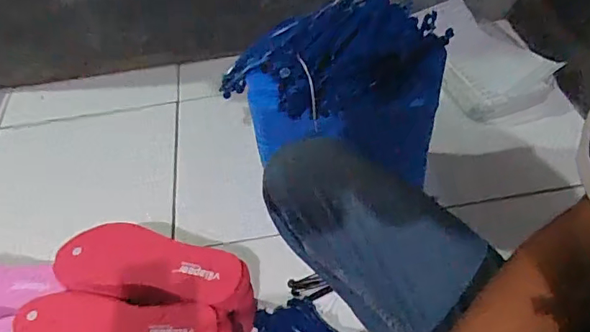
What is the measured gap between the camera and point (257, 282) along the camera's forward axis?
77.4cm

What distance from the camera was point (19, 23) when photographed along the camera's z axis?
1057 millimetres

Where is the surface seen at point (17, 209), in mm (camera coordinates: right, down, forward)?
(-632, 99, 1141)

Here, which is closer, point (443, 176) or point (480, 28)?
point (443, 176)

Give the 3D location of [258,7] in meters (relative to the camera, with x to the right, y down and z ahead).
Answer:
(-0.083, -0.362, 1.142)

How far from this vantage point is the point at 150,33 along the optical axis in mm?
1138

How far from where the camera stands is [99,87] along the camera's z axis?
1.132m

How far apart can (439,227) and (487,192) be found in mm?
416

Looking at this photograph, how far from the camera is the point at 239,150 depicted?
1.014 m

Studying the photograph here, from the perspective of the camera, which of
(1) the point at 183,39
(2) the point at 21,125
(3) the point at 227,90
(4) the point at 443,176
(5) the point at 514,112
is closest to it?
(3) the point at 227,90

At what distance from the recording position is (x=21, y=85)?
3.781ft

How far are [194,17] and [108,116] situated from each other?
1.036 ft

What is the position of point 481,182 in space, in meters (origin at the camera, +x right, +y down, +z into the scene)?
(0.322, 0.028, 0.865)

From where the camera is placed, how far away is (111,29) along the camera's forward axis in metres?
1.094

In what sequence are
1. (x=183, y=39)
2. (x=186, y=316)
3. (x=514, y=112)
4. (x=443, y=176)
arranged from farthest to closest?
(x=183, y=39) → (x=514, y=112) → (x=443, y=176) → (x=186, y=316)

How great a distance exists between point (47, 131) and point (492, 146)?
90.8cm

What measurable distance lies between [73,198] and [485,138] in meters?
0.914

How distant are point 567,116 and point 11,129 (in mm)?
1114

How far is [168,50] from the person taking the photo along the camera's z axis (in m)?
1.156

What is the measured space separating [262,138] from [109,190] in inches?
25.45

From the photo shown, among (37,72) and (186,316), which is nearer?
(186,316)

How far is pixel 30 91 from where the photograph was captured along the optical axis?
1103 millimetres

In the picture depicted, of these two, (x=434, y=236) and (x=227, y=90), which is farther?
(x=227, y=90)
